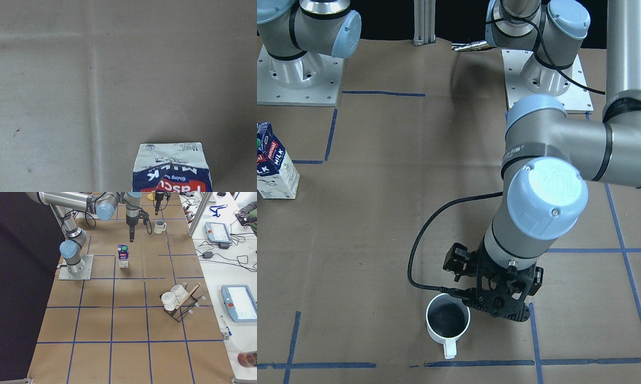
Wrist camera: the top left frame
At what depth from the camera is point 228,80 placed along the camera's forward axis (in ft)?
1.334

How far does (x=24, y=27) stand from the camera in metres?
0.427

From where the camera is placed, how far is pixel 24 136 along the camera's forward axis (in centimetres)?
44.1

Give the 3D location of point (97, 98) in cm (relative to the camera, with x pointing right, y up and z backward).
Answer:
(-3.7, -0.4, -42.7)

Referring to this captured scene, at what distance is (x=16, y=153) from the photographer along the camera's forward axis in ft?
1.460

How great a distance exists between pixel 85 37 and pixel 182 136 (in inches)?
6.36

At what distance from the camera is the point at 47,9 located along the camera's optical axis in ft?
1.386

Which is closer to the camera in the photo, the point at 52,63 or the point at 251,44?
the point at 251,44

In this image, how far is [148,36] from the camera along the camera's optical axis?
41.2cm

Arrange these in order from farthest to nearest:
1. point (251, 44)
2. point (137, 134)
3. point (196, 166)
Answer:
point (137, 134), point (251, 44), point (196, 166)

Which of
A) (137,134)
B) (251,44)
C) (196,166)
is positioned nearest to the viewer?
(196,166)

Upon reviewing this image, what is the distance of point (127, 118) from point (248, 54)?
160mm

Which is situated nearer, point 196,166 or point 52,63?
point 196,166

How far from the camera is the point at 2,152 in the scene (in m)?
0.447

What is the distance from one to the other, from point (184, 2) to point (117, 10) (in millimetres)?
77

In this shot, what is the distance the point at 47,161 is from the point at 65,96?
0.084 meters

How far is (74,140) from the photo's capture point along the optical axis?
0.435 meters

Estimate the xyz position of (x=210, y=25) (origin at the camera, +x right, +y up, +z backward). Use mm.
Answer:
(94, 81, -403)

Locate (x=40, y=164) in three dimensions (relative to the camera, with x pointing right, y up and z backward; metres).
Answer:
(-0.107, -0.085, -0.443)

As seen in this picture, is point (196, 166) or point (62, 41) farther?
point (62, 41)

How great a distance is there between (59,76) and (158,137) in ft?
0.449

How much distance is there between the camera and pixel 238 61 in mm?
403

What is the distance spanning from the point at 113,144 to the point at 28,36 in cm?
15.9
